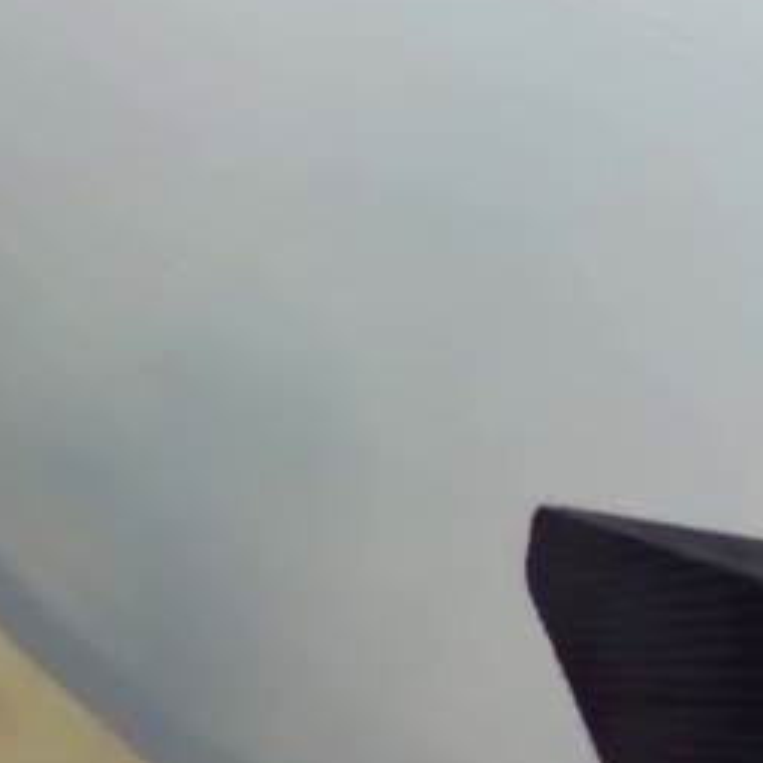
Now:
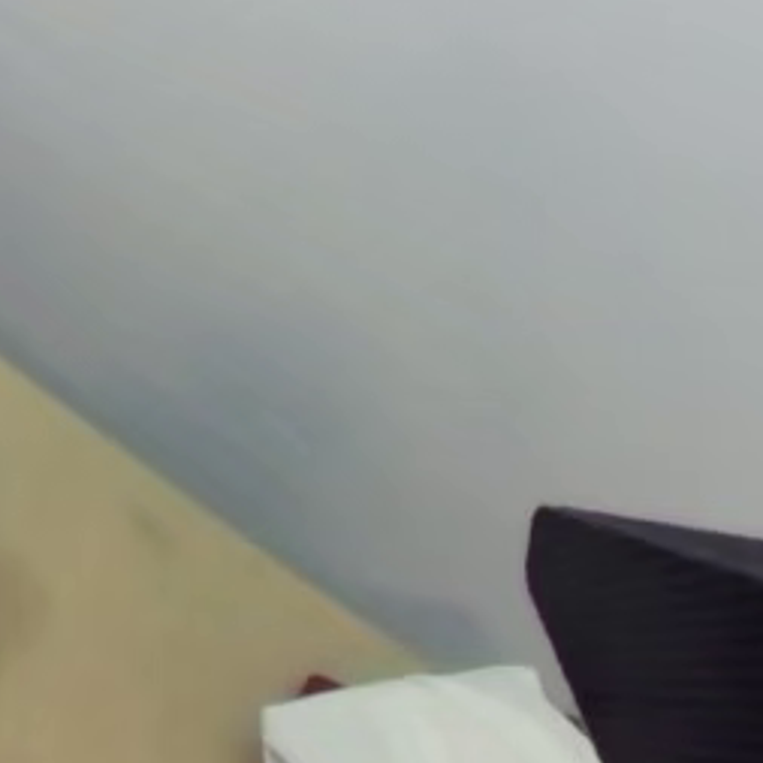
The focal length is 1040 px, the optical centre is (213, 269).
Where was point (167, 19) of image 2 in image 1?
[81, 159]
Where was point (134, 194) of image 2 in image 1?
[27, 335]
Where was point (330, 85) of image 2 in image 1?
[244, 256]
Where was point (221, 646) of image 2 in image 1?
out of view
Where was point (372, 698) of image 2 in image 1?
out of view
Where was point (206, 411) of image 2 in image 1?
[80, 562]
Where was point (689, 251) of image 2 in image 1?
[605, 477]
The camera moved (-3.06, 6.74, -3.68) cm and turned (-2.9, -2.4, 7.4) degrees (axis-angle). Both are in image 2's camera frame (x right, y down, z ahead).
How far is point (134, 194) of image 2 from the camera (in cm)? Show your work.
Same point in image 1: (27, 335)
Lens distortion: small
Corrected for the turn = (27, 335) rotated by (2.9, 2.4, -7.4) degrees = (78, 303)
Disparity in y = 303 - 194 = 109 px
Pixels from centre = 303 - 269 = 34 px
Depth = (focal length * move down - pixels from centre * move ahead) / disparity = (1040 * 6.74 - 34 * (-3.68)) / 109 = (7009.6 - (-125.12)) / 109 = 7134.72 / 109 = 65.5 cm
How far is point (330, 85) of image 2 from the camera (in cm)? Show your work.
Same point in image 1: (244, 256)
Lens distortion: small
Corrected for the turn = (244, 256) rotated by (2.9, 2.4, -7.4) degrees = (282, 197)
Disparity in y = 197 - 85 = 112 px
Pixels from centre = 197 - 269 = -72 px
Depth = (focal length * move down - pixels from centre * move ahead) / disparity = (1040 * 6.74 - (-72) * (-3.68)) / 112 = (7009.6 - 264.96) / 112 = 6744.64 / 112 = 60.2 cm
